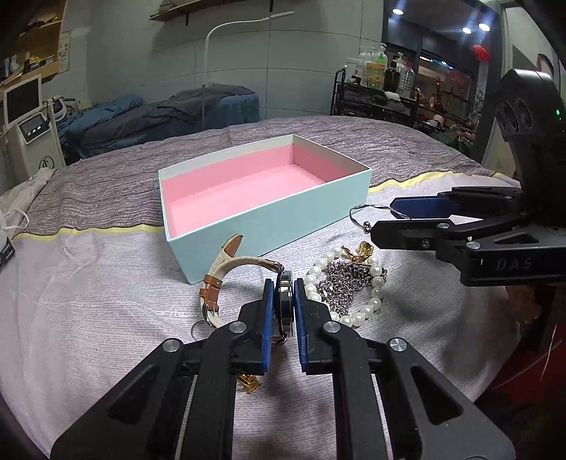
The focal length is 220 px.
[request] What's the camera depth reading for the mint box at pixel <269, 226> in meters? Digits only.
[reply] 0.171
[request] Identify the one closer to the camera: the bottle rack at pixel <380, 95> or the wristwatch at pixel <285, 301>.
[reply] wristwatch
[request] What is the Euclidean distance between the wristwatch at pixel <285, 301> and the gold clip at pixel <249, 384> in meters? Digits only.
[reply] 0.059
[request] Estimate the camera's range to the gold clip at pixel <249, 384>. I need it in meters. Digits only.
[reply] 0.104
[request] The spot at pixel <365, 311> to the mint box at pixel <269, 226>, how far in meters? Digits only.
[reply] 0.097
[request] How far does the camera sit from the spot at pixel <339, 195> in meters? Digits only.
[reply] 0.196
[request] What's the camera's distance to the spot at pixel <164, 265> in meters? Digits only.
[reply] 0.172
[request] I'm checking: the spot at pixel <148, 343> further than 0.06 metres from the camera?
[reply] Yes.
